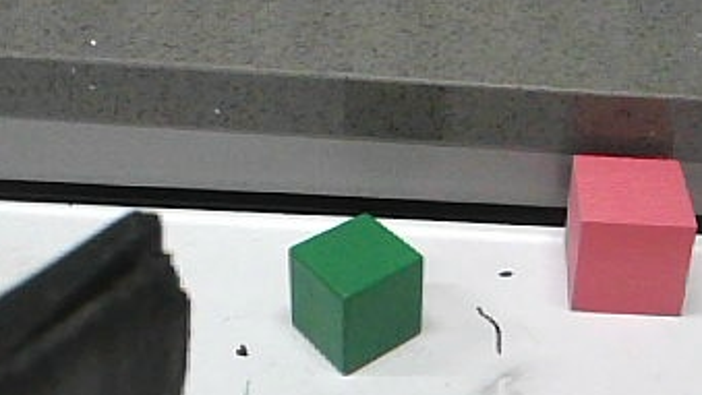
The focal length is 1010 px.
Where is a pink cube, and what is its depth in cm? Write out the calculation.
Position in the image: (630, 205)
Edge pixels: (626, 313), (635, 160)
Size in pixels = √((635 - 626)² + (313 - 160)²) = 153 px
Real size ≈ 8.2 cm
Distance from the camera = focal length · real size / size in pixels = 1010 · 8.2 / 153 = 54.1 cm
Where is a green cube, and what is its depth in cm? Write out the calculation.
Position in the image: (355, 276)
Edge pixels: (327, 229), (387, 350)
Size in pixels = √((387 - 327)² + (350 - 229)²) = 135 px
Real size ≈ 6.7 cm
Distance from the camera = focal length · real size / size in pixels = 1010 · 6.7 / 135 = 50.1 cm
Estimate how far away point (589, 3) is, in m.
0.667
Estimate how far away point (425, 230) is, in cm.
59.9
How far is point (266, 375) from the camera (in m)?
0.494
